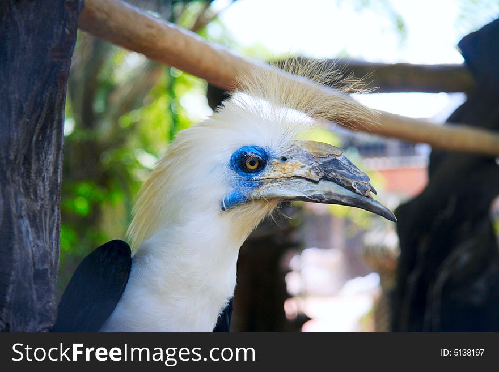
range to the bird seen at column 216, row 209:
64.0 centimetres
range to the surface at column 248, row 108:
66.4 centimetres
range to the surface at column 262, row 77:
68.3 centimetres
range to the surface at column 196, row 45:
75.3 centimetres
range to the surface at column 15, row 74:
54.7 centimetres
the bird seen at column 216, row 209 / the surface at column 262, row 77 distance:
12.6 centimetres
